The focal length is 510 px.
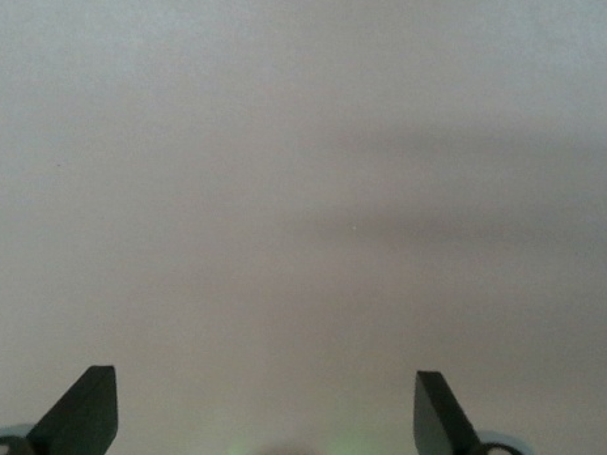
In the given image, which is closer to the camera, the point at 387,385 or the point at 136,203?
the point at 136,203

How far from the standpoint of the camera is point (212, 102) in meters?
0.57

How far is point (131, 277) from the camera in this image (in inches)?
25.10

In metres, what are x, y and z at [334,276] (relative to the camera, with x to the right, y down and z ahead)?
(0.038, 0.061, 0.644)

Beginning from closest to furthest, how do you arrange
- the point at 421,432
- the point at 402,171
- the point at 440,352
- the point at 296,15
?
the point at 421,432 < the point at 296,15 < the point at 402,171 < the point at 440,352

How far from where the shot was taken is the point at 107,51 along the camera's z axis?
0.55m

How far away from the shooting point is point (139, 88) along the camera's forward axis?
567 mm

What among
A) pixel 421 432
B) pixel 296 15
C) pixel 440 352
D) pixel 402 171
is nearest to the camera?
pixel 421 432

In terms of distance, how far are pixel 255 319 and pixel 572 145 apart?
44.3 cm

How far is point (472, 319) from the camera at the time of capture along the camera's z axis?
2.190 ft

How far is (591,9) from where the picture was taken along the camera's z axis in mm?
553

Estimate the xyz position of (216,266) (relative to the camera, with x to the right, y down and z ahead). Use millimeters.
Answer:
(-109, 48, 636)

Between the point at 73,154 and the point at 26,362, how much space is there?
0.962 ft

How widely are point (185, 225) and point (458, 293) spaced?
0.36m

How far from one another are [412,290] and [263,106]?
0.30m

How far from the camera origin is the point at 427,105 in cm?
58.1

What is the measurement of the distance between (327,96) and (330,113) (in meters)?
0.02

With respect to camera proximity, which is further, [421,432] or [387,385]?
[387,385]

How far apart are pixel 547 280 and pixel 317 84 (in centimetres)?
38.5

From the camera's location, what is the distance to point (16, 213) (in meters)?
0.61

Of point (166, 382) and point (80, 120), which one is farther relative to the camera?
point (166, 382)

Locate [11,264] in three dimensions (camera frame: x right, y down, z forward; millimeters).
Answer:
(-366, 47, 628)

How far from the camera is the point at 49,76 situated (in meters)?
0.56
